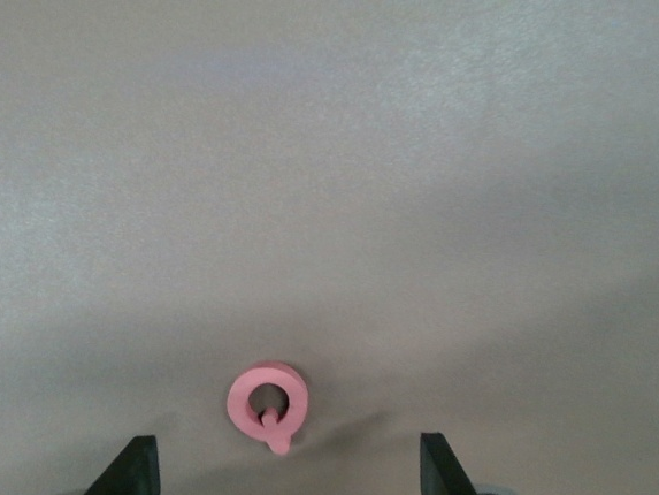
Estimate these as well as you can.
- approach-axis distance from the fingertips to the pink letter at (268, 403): 2.3 cm.
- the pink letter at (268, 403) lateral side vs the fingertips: Left.
